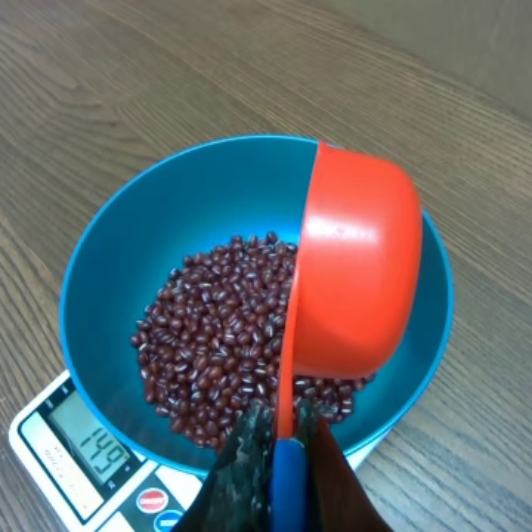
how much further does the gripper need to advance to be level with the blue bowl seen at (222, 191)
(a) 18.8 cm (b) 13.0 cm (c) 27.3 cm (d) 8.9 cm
(a)
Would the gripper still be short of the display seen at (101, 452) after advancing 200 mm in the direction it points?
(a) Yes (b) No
(b)
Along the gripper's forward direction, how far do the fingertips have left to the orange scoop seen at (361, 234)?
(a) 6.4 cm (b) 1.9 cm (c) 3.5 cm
(c)
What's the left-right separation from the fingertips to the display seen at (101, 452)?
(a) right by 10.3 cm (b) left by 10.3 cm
(b)
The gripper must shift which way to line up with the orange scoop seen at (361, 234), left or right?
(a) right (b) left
(a)
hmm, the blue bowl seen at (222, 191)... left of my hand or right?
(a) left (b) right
(a)
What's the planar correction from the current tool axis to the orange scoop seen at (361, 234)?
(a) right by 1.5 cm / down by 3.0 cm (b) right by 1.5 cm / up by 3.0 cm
(b)
